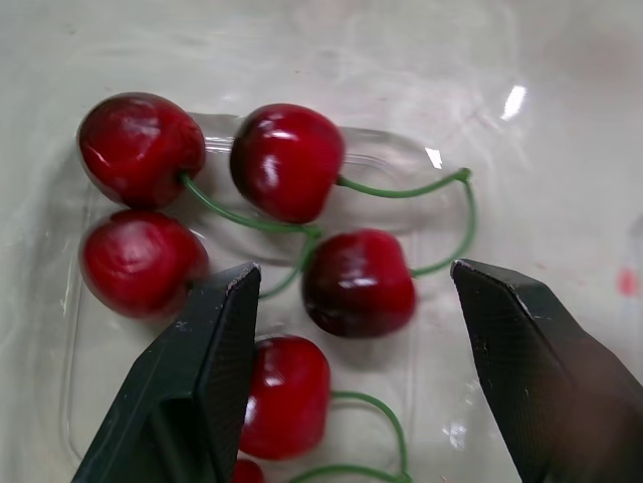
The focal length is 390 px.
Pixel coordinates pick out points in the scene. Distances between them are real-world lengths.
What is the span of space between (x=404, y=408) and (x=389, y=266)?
4.6 cm

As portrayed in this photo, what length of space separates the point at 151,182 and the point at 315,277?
0.05m

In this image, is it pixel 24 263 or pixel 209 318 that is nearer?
pixel 209 318

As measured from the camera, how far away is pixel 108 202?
0.389 feet

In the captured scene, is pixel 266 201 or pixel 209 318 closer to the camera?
pixel 209 318

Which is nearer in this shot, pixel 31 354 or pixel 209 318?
pixel 209 318

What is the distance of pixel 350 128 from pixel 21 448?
13.2 centimetres

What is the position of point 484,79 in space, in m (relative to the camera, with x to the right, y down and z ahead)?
(0.055, -0.055, 0.132)

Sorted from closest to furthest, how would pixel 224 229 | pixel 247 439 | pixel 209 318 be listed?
1. pixel 209 318
2. pixel 247 439
3. pixel 224 229

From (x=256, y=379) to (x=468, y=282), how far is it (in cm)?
5.7

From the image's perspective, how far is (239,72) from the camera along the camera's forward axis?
0.416 feet

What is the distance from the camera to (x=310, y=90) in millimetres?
128

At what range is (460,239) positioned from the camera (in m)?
0.12

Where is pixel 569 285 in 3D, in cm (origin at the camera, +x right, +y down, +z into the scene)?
(7.8, 1.3, 12.4)

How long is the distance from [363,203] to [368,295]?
36 mm

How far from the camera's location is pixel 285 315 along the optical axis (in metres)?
0.12

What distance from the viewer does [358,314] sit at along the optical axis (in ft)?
0.33

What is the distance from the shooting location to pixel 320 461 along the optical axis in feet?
0.37

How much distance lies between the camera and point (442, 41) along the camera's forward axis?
0.13 meters

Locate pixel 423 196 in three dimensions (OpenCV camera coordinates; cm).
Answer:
(3.3, -1.5, 12.7)

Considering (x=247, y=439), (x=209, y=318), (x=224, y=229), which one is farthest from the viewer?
(x=224, y=229)

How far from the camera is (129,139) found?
96 millimetres

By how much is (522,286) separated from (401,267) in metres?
0.03
